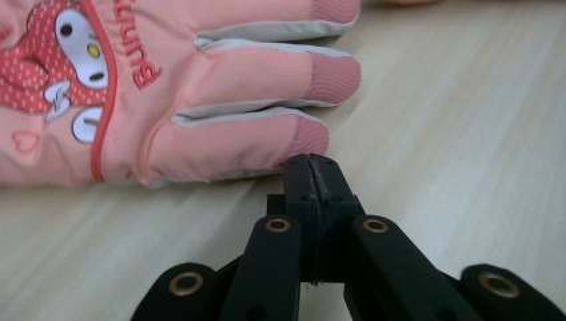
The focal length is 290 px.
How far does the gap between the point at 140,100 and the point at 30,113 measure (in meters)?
0.03

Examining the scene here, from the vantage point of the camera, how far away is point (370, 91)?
0.427 ft

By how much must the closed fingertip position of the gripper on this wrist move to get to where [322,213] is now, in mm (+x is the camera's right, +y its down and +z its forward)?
(-1, 6, -42)

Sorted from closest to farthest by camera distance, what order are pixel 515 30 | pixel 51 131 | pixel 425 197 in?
pixel 51 131, pixel 425 197, pixel 515 30

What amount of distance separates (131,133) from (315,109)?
7.4 centimetres

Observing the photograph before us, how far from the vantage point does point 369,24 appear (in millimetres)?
145

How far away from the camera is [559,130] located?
0.406ft

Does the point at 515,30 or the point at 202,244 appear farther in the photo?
the point at 515,30

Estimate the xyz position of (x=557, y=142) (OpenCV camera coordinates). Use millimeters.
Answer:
(117, -7, 122)

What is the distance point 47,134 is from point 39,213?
40 mm

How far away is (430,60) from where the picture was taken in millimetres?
136

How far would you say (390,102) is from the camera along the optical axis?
5.03 inches

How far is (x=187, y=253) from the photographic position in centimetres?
10.4

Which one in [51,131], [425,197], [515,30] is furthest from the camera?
[515,30]

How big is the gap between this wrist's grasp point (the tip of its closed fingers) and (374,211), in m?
0.03

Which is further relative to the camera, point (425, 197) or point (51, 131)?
point (425, 197)

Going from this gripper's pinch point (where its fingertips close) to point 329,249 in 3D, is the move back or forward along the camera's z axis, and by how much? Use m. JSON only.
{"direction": "back", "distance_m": 0.040}

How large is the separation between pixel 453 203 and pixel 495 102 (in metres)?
0.05

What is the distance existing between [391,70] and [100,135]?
121 mm

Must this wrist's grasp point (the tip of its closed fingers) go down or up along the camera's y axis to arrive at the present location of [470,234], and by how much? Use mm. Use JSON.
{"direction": "down", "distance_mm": 21}

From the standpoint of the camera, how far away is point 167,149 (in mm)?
93

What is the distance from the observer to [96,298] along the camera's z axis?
0.324ft

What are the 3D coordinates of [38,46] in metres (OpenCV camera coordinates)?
(-0.077, -0.036, 0.091)

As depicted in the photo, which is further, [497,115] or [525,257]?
[497,115]

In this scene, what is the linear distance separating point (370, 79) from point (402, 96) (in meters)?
0.02

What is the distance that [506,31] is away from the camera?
5.64 inches

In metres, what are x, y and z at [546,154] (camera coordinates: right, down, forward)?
(0.111, -0.002, 0.120)
